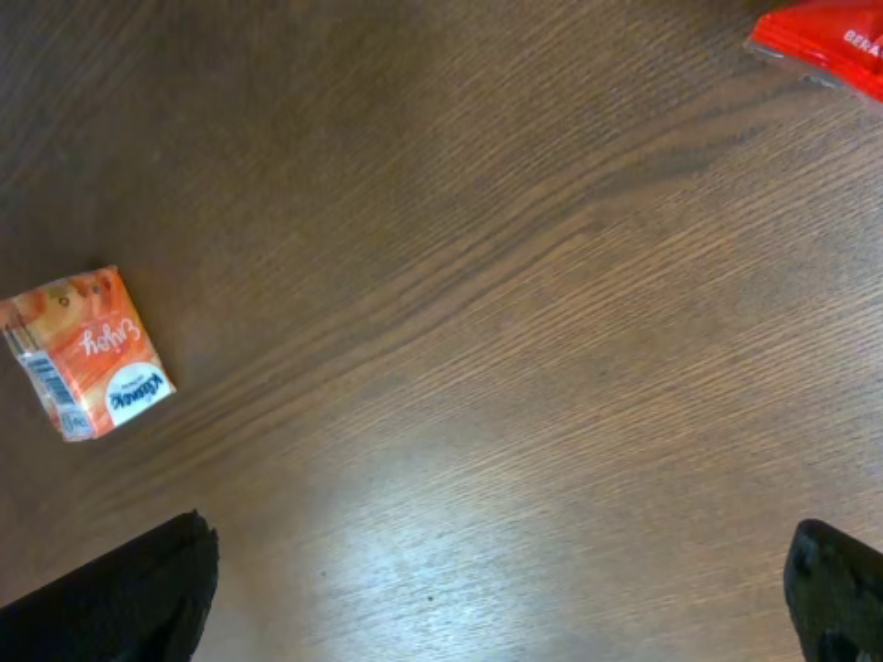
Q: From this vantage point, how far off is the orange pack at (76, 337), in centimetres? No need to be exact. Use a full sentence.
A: From the lens, the orange pack at (76, 337) is about 28 centimetres away.
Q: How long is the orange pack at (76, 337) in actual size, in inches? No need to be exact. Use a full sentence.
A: The length of the orange pack at (76, 337) is about 3 inches.
